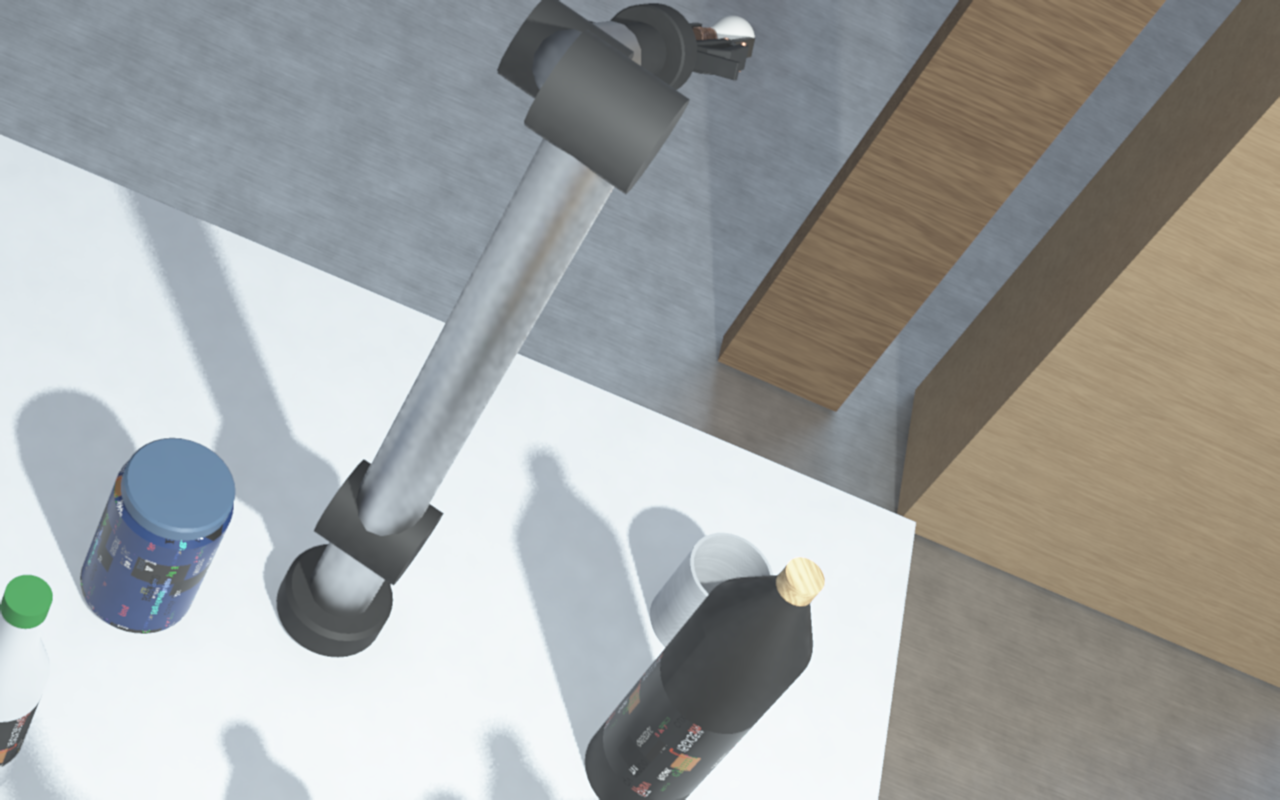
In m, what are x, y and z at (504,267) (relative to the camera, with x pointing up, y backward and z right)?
(0.081, -1.374, -0.083)

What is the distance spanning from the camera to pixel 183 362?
6.015 feet

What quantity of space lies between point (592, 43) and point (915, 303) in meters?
1.76

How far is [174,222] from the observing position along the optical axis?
191.3 cm

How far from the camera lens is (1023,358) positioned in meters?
2.86

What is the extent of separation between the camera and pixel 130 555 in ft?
5.23

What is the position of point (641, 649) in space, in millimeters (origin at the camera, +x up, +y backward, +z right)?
(-206, -1847, 1)

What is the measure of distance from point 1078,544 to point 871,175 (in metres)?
0.61

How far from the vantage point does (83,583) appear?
1.67 meters

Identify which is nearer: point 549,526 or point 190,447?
point 190,447

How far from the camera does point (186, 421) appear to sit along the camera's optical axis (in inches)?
70.93

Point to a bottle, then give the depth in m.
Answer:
[707, 687], 1.601 m

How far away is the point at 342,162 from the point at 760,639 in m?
1.67

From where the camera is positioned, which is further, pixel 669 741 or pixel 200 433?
pixel 200 433

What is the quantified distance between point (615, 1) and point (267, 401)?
5.850ft

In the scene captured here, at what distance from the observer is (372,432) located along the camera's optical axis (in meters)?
1.87

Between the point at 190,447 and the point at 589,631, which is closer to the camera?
the point at 190,447

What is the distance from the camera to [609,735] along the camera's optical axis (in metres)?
1.72
